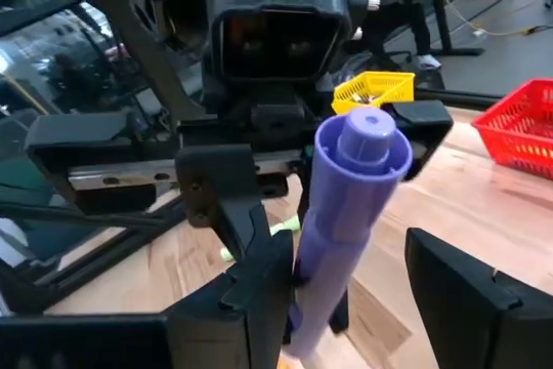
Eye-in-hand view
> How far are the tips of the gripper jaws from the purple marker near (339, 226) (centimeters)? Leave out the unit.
3.1
